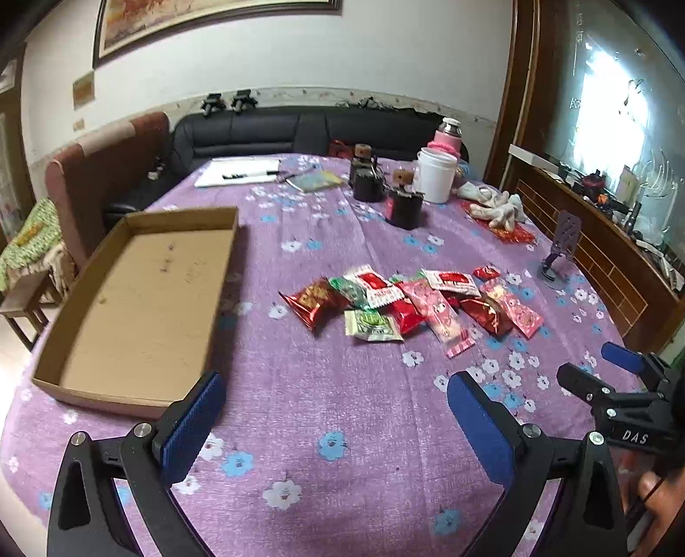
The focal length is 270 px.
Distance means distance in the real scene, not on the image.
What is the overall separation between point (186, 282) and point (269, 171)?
0.396 meters

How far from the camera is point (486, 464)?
0.063 m

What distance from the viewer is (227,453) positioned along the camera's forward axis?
0.502 feet

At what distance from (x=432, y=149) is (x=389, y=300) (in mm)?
436

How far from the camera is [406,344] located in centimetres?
25.4

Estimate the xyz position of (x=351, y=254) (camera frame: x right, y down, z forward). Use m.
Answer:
(0.012, -0.033, 0.361)

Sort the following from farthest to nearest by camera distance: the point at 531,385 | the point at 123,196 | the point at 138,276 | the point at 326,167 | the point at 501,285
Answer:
1. the point at 123,196
2. the point at 326,167
3. the point at 501,285
4. the point at 138,276
5. the point at 531,385

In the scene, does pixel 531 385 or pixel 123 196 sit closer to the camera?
pixel 531 385

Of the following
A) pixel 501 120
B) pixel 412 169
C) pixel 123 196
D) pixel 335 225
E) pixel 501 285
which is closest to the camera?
pixel 501 285

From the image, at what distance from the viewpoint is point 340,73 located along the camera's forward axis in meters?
1.328

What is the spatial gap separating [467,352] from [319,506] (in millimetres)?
203

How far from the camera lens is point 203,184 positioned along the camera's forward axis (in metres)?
0.517

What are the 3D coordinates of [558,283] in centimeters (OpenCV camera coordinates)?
(39.5, 0.3, 37.5)

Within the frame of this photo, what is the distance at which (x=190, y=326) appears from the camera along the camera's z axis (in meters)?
0.234

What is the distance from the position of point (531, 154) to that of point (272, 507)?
60.26 inches

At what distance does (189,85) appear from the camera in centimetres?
123.4

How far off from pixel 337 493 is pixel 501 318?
0.248 m

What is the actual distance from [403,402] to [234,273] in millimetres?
237

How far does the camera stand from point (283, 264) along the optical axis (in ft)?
1.088

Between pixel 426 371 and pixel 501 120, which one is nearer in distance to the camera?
pixel 426 371

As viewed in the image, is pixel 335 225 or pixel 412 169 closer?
pixel 335 225

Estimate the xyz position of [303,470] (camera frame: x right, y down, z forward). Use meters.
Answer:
(-0.027, 0.134, 0.152)

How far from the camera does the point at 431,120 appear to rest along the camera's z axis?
4.629 ft
